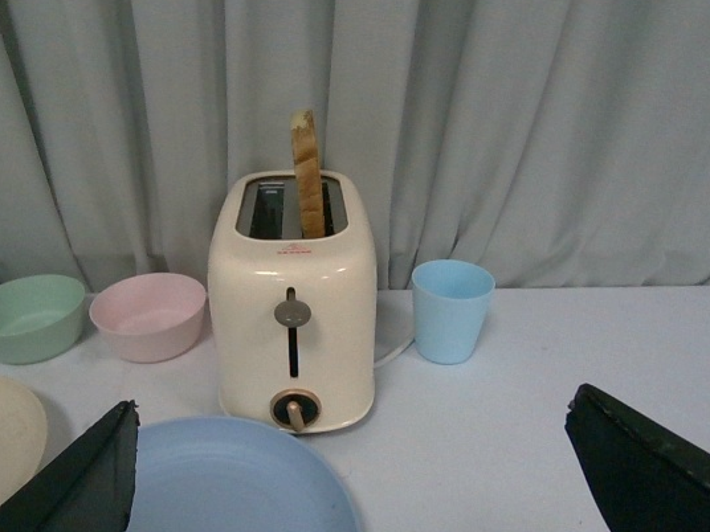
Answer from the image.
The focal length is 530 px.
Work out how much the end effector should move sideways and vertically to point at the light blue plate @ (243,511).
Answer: left 4.1 cm / down 25.5 cm
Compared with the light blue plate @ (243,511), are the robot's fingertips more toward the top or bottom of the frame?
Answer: top
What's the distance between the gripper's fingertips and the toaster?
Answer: approx. 25.7 cm
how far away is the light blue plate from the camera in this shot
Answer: approx. 37.2 cm
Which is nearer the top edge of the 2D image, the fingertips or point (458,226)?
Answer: point (458,226)
